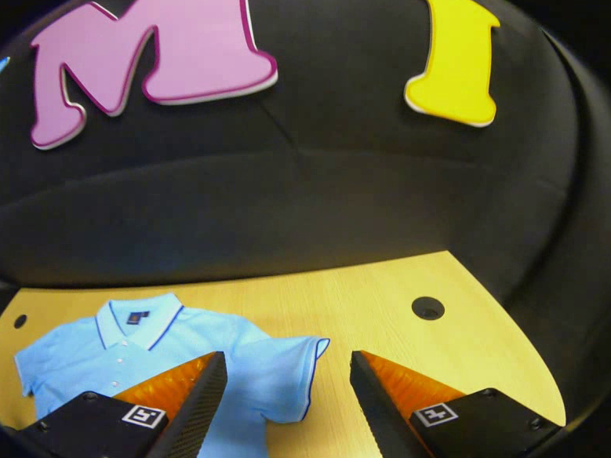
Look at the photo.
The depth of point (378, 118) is 10.8 inches.
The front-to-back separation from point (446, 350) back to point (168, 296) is 4.3 inches.
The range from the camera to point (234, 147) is 10.5 inches.
